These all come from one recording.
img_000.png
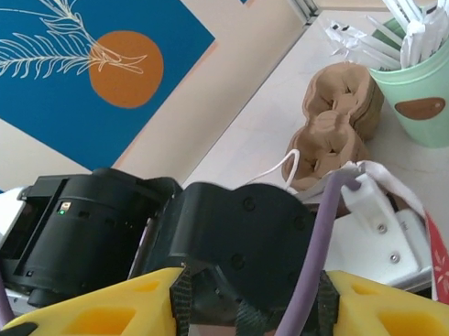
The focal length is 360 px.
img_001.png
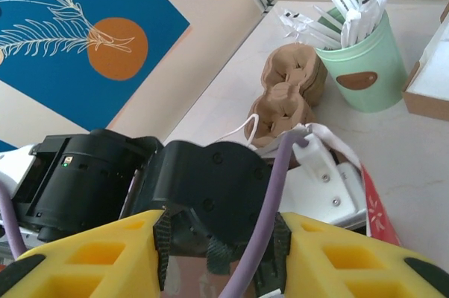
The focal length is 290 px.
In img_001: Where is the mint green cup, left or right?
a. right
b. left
a
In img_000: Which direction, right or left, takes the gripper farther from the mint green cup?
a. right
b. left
b
